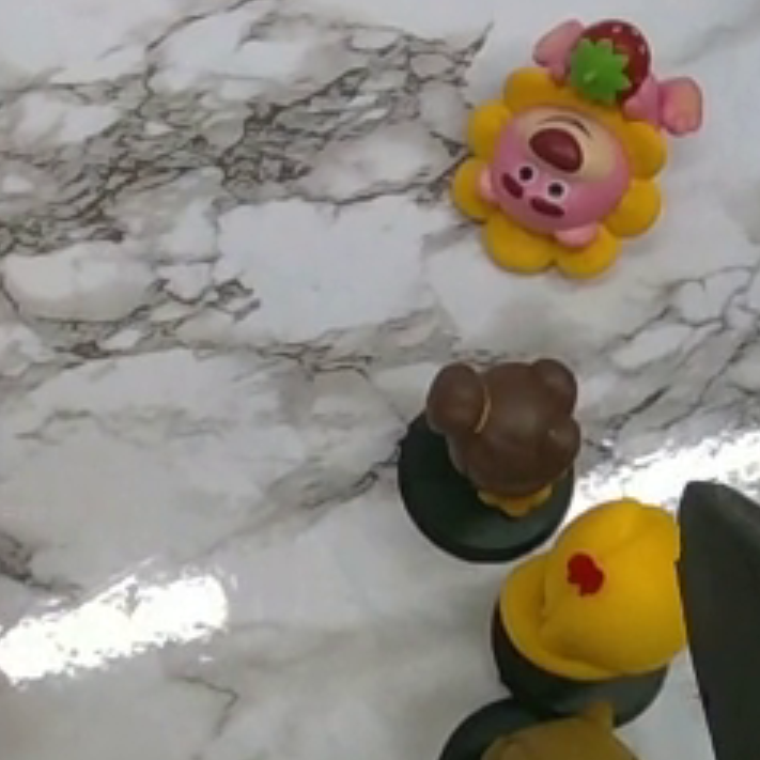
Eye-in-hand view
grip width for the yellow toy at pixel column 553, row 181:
2 in
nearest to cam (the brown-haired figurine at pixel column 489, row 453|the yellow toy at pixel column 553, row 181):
the brown-haired figurine
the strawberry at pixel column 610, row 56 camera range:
13 in
